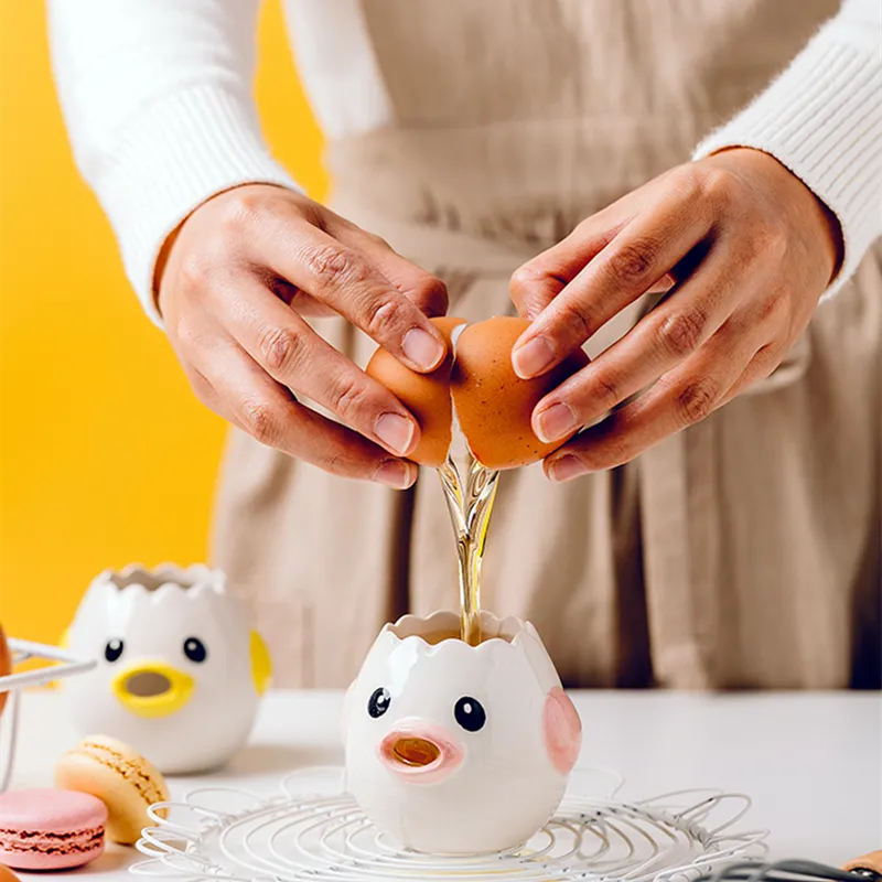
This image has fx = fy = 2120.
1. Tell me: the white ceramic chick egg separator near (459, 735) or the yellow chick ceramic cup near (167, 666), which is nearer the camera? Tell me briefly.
Should be the white ceramic chick egg separator.
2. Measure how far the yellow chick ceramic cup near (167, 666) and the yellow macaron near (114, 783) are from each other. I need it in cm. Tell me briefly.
About 9.3 cm.
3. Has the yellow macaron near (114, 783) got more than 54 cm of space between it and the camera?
yes
